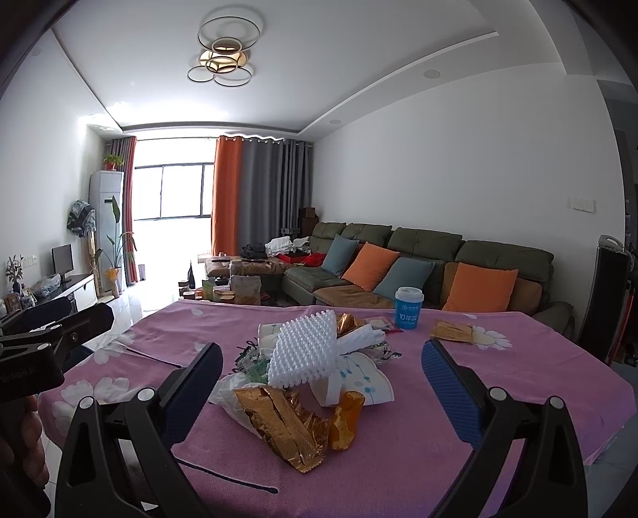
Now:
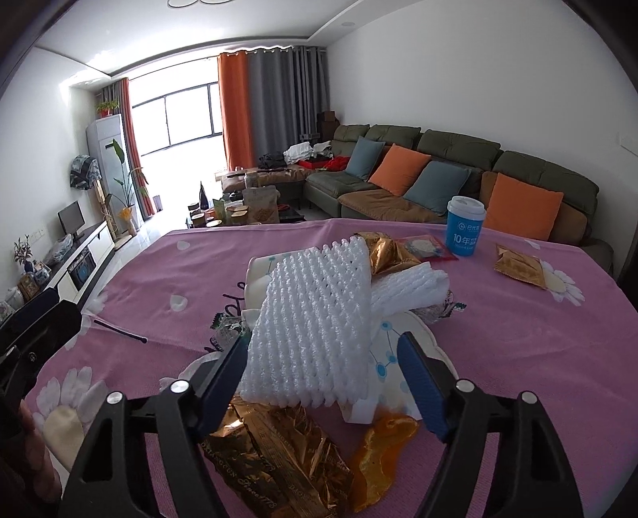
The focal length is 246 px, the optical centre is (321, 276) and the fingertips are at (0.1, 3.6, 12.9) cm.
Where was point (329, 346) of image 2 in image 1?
[313, 360]
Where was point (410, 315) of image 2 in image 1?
[361, 355]
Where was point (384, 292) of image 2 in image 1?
[344, 340]
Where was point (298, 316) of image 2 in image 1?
[296, 349]
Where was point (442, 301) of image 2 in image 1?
[378, 344]
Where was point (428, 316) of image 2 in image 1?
[374, 358]
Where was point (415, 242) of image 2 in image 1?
[371, 321]
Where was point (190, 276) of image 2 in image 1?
[208, 333]
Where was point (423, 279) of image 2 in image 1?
[366, 332]
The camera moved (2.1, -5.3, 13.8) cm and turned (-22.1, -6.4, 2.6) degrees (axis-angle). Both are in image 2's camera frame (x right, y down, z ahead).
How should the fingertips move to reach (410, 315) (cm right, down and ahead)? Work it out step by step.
Match in image 1: (361, 355)
Lens distortion: small
Corrected for the turn = (361, 355) rotated by (22.1, 6.4, -2.6) degrees = (389, 256)
Shift in y = 256 − 315 = -59 px
Pixels from centre = 256 − 276 = -20 px
Depth = (focal length × move down − pixels from centre × move ahead) ÷ shift = (246 × (-5.3) − (-20) × 13.8) ÷ (-59) = (-1303.8 − (-276)) ÷ (-59) = -1027.8 ÷ (-59) = 17.4 cm
Right of the camera ≈ 6.6 cm
Down from the camera ≈ 2.9 cm
Offset = (right, down, depth) − fingertips = (6.6, 2.9, 17.4) − (0.1, 3.6, 12.9) = (6.5, -0.7, 4.5) cm
Between the fingers? no
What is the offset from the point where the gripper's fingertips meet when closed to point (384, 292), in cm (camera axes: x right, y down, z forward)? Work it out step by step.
Match in image 1: (344, 340)
Lens distortion: small
Corrected for the turn = (344, 340) rotated by (22.1, 6.4, -2.6) degrees = (372, 242)
Shift in y = 242 − 292 = -50 px
Pixels from centre = 242 − 276 = -34 px
Depth = (focal length × move down − pixels from centre × move ahead) ÷ shift = (246 × (-5.3) − (-34) × 13.8) ÷ (-50) = (-1303.8 − (-469.2)) ÷ (-50) = -834.6 ÷ (-50) = 16.7 cm
Right of the camera ≈ 4.4 cm
Down from the camera ≈ 1.1 cm
Offset = (right, down, depth) − fingertips = (4.4, 1.1, 16.7) − (0.1, 3.6, 12.9) = (4.3, -2.5, 3.8) cm
Between the fingers? no
